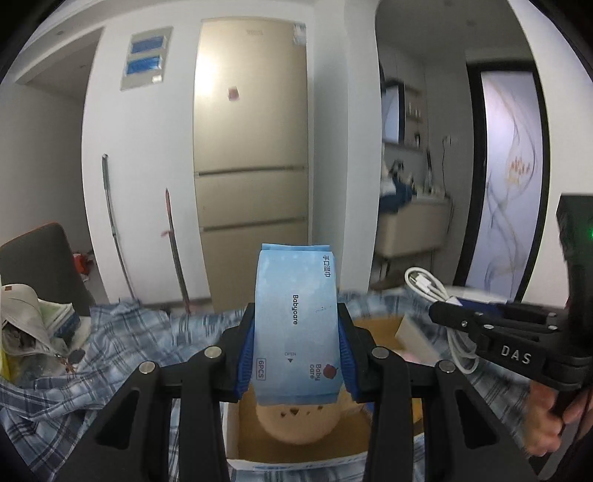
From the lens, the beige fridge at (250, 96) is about 815 millimeters away.
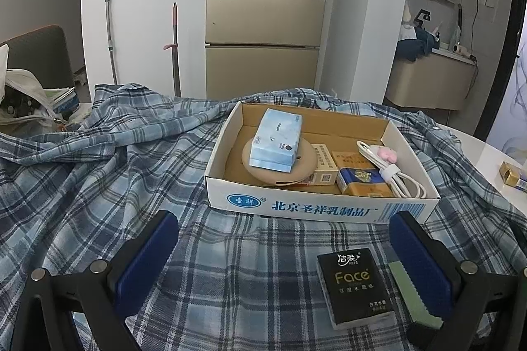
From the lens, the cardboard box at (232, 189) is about 222 millimeters away.
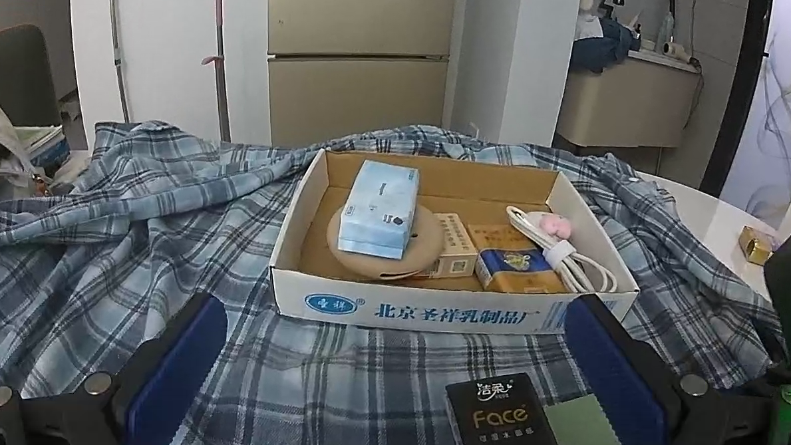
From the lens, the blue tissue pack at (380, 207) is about 257 millimeters away.
